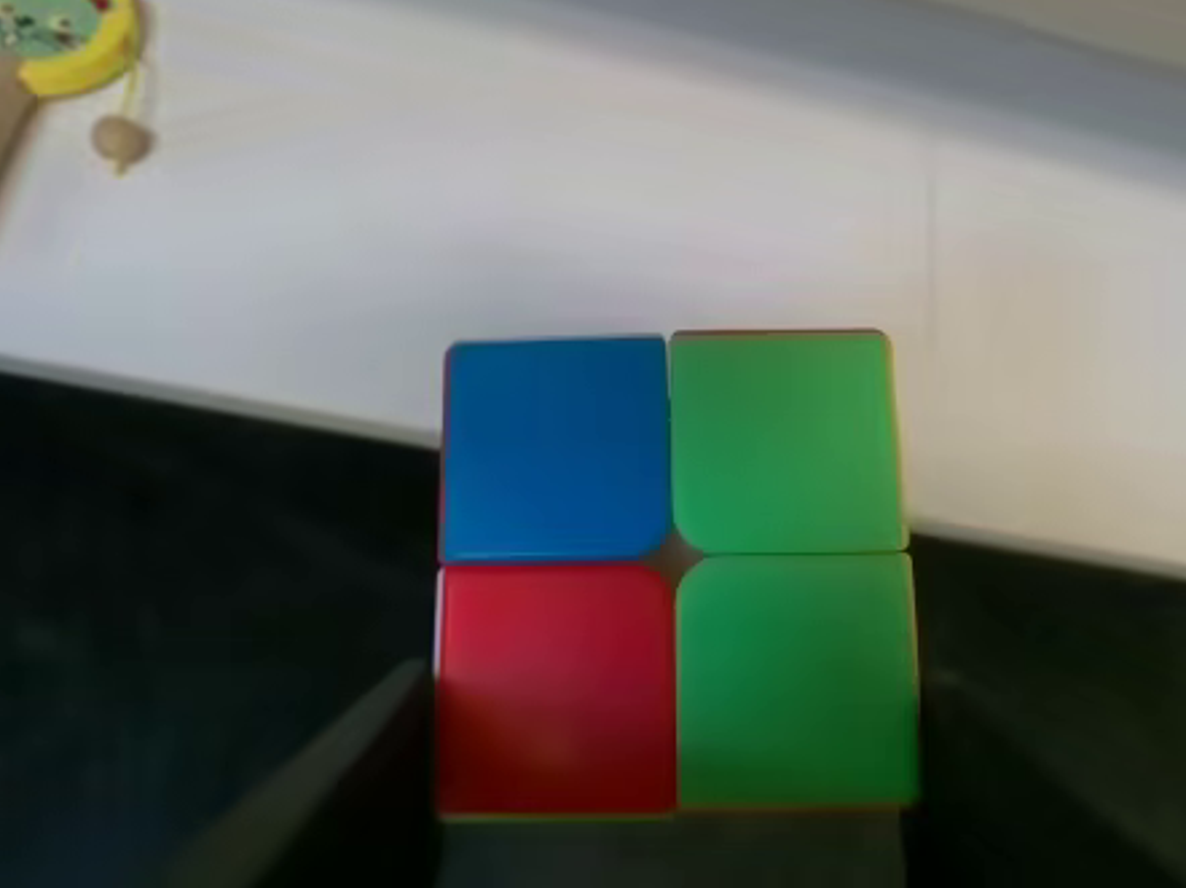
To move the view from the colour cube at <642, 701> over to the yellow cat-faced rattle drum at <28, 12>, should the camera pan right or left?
Left

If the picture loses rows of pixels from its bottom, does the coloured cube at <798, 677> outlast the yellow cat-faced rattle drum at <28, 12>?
No

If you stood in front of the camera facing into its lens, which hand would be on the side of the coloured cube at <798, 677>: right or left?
Left

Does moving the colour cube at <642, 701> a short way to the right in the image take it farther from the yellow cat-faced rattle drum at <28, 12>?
Yes

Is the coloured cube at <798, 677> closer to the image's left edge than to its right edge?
No

